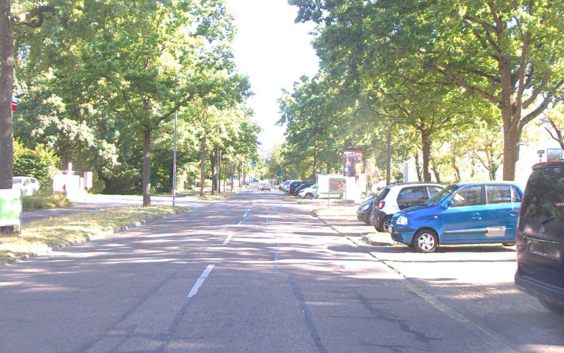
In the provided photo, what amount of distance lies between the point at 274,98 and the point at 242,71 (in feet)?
91.1

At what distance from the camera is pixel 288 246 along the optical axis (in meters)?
15.0

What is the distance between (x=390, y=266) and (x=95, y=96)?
1024 inches

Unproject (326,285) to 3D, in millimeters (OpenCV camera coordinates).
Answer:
(672, 1570, 9332)

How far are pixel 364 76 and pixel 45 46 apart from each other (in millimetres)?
13831

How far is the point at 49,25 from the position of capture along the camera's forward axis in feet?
51.5

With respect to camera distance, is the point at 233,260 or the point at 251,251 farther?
the point at 251,251

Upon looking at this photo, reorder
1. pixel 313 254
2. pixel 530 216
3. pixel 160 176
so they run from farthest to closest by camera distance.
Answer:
pixel 160 176, pixel 313 254, pixel 530 216

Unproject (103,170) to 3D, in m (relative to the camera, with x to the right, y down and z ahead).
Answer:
(-17.02, -0.50, 58.48)

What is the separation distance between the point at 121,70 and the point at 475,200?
19526mm

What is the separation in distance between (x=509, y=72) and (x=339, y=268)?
51.3 feet

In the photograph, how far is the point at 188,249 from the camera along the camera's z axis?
14.2m

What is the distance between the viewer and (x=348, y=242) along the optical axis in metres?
16.4

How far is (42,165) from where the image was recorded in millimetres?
43480

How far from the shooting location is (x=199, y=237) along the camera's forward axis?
57.4ft

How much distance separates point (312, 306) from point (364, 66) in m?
22.4

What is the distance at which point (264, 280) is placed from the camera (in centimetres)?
982

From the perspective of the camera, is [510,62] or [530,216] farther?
[510,62]

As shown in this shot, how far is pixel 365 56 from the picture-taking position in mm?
28293

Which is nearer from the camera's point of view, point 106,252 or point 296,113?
point 106,252

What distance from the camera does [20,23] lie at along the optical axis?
15.9 m

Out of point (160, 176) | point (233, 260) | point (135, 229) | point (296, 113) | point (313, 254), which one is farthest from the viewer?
point (160, 176)

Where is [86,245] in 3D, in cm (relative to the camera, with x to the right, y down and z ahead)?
(-523, 176, 1636)
